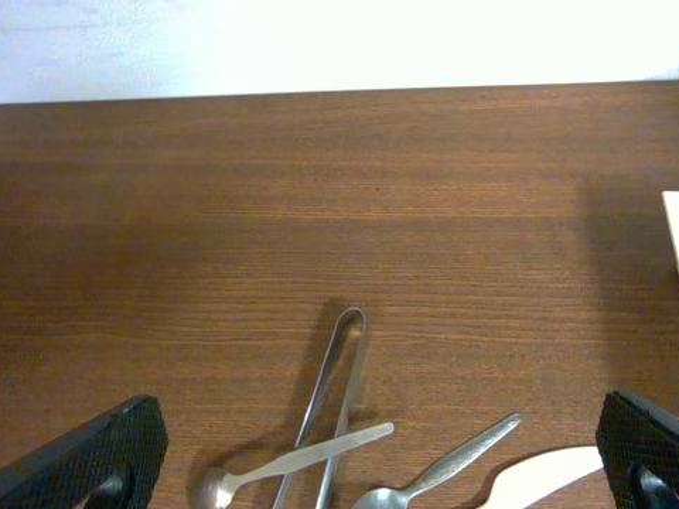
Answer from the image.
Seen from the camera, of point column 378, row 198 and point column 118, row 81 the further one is point column 118, row 81.
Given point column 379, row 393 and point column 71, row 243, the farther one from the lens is point column 71, row 243.
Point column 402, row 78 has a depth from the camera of 0.434 m.
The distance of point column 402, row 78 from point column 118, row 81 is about 0.278 m.
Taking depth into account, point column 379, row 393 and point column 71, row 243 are 0.291 m apart.
